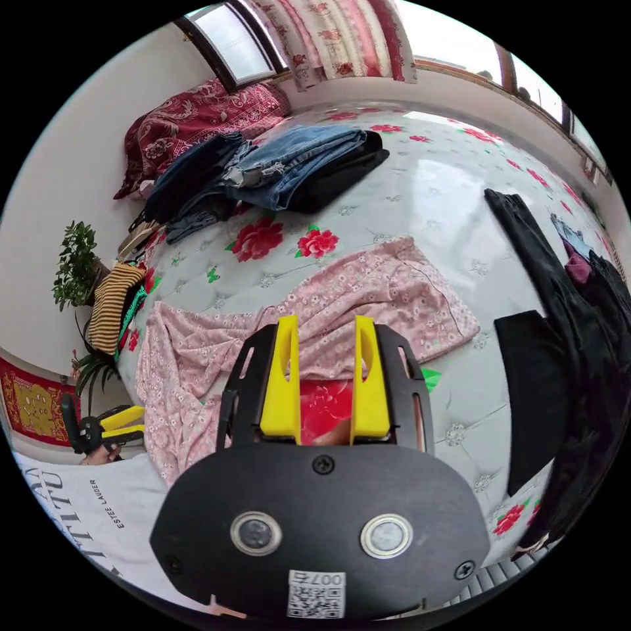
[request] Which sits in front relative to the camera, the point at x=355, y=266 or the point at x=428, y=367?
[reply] the point at x=428, y=367
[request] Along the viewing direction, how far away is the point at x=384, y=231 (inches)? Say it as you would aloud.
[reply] thirteen inches
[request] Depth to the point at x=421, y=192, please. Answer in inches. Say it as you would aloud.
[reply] thirteen inches
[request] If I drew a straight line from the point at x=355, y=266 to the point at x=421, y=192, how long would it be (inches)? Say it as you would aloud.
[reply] twelve inches
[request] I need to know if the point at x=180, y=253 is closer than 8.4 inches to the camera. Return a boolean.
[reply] false
